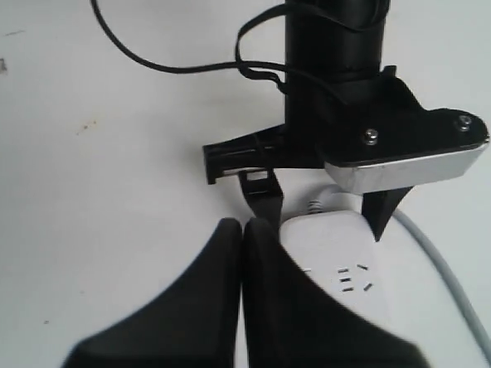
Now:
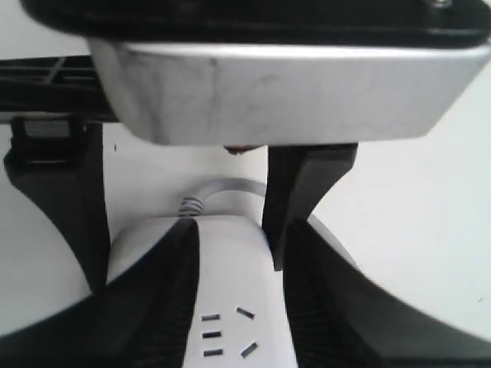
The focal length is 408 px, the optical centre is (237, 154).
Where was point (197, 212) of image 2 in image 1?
[321, 210]
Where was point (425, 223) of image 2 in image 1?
[472, 206]
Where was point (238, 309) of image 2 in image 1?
[357, 265]
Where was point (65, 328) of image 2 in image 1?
on the gripper
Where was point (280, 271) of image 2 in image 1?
[379, 242]
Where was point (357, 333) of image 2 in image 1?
on the gripper
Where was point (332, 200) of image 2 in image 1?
hidden
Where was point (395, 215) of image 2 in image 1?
[450, 201]
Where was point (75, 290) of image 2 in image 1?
hidden
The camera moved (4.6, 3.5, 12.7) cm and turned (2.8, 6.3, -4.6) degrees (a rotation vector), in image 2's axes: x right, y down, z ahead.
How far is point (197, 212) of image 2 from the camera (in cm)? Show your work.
Match in image 1: (321, 210)
Lens distortion: small
Without the rotation = (321, 210) rotated by (-2.8, -6.3, 4.6) degrees = (270, 234)
Shift in x = 270 - 197 = 73 px
Pixels from centre = 270 - 237 = 33 px
Depth = (focal length * move right - pixels from centre * move ahead) / shift = (408 * 4.6 - 33 * 12.7) / 73 = (1876.8 - 419.1) / 73 = 1457.7 / 73 = 20.0 cm
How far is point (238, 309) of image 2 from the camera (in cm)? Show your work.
Match in image 1: (357, 265)
Lens distortion: small
Without the rotation = (357, 265) rotated by (-2.8, -6.3, 4.6) degrees = (301, 291)
Shift in x = 301 - 238 = 63 px
Pixels from centre = 301 - 237 = 64 px
Depth = (focal length * move right - pixels from centre * move ahead) / shift = (408 * 4.6 - 64 * 12.7) / 63 = (1876.8 - 812.8) / 63 = 1064 / 63 = 16.9 cm
